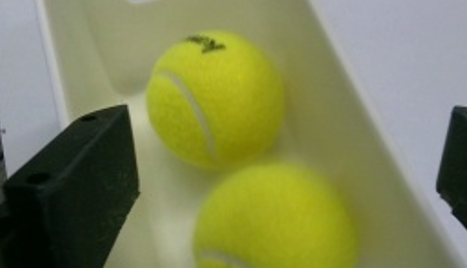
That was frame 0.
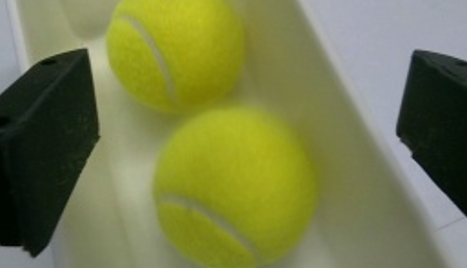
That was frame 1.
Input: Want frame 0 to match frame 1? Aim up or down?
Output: Down.
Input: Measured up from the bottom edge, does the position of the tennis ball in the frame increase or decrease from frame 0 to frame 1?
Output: Increase.
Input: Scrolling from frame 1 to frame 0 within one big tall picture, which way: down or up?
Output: Up.
